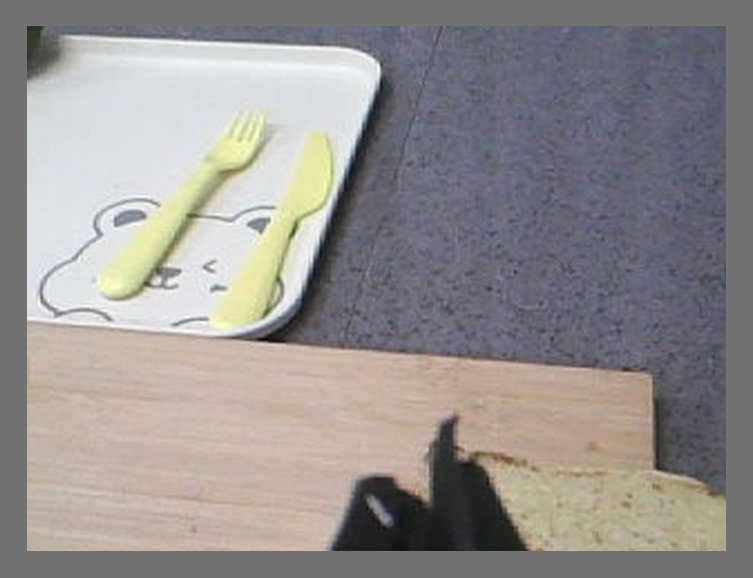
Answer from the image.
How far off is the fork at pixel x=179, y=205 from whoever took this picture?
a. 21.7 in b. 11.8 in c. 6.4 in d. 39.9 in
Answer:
a
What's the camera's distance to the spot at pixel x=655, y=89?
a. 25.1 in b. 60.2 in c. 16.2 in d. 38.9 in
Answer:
a
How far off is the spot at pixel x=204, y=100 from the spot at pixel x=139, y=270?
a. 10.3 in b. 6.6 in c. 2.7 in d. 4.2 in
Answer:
b
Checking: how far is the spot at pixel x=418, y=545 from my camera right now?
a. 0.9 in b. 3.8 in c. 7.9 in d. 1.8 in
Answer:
b
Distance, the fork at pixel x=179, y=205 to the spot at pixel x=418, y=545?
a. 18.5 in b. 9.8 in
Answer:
a
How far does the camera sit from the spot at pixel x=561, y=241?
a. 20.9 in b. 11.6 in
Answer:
a
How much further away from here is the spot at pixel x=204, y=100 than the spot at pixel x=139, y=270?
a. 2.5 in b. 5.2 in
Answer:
b
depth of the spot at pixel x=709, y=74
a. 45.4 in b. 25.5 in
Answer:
b
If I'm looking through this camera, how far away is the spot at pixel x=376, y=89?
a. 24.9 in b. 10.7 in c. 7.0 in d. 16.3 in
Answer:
a
